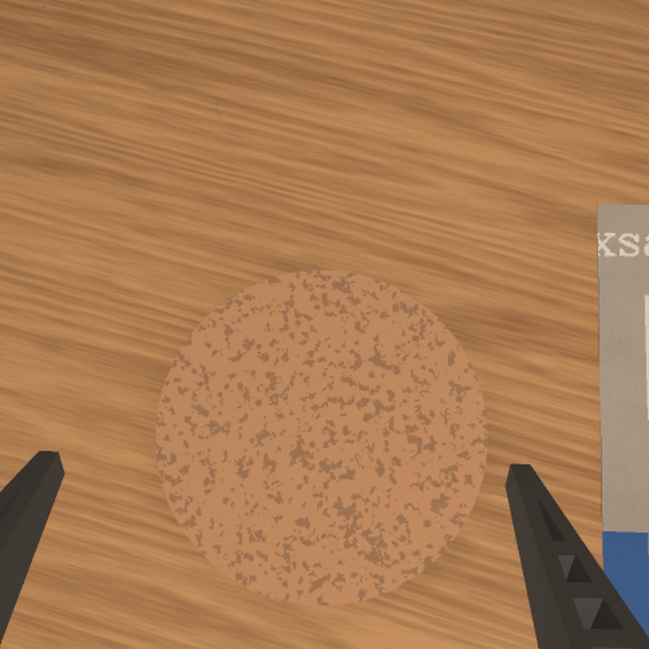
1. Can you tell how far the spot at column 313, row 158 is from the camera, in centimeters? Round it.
Somewhere near 22cm.
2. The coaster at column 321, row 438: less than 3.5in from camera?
no
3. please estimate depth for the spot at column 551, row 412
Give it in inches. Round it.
The spot at column 551, row 412 sits about 8in away.
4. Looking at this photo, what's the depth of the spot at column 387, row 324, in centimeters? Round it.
The spot at column 387, row 324 sits about 21cm away.
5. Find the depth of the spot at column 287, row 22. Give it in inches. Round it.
9in from the camera.
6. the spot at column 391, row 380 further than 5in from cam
yes
